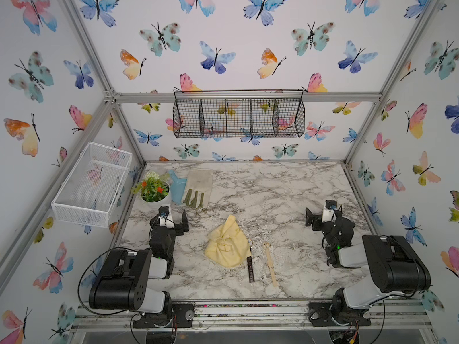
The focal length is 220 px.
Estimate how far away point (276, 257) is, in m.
0.889
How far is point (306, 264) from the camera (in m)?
0.870
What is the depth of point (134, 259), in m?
0.491
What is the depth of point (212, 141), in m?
1.164
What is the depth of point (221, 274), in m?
0.843
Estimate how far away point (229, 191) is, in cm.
110.3
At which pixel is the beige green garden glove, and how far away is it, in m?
(199, 181), 1.119 m
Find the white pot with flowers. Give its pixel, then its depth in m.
(154, 190), 0.895 m
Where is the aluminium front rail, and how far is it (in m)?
(82, 320), 0.747 m
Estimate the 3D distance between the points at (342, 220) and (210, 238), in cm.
50.5
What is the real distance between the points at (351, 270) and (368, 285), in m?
0.340
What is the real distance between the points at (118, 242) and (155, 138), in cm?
54.4
